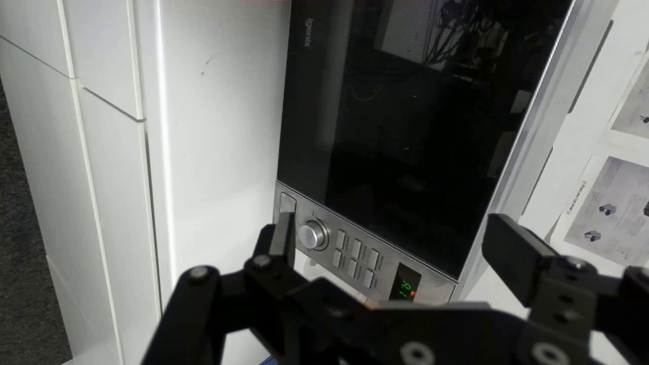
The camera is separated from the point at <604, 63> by 526 millimeters.
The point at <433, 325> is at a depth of 93 millimeters.
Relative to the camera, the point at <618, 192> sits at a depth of 545 millimeters.
